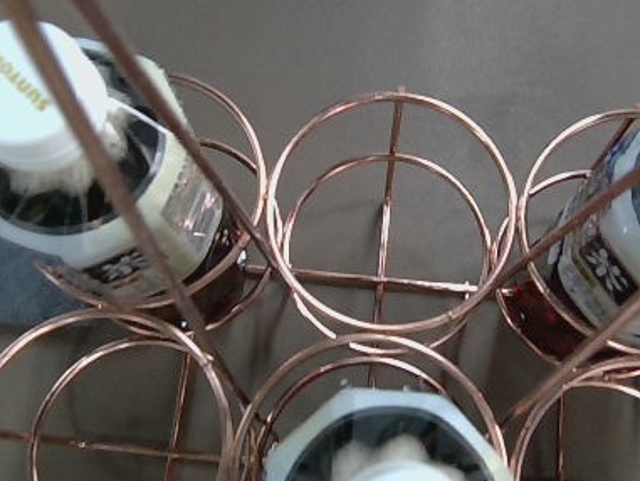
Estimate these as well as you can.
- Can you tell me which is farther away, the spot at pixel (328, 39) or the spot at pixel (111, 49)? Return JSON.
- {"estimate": "spot at pixel (328, 39)"}
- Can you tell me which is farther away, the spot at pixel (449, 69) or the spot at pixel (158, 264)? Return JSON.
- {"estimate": "spot at pixel (449, 69)"}
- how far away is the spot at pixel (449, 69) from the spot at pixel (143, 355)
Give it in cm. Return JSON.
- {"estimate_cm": 21.1}
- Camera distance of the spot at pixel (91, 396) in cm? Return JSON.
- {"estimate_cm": 36.6}
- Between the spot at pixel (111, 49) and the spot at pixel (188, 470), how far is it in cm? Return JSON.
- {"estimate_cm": 28.0}
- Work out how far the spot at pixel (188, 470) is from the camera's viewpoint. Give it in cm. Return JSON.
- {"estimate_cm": 35.4}
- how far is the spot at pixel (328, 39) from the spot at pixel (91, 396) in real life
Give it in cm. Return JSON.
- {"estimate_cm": 21.5}
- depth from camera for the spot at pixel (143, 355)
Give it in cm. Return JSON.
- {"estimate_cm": 37.0}
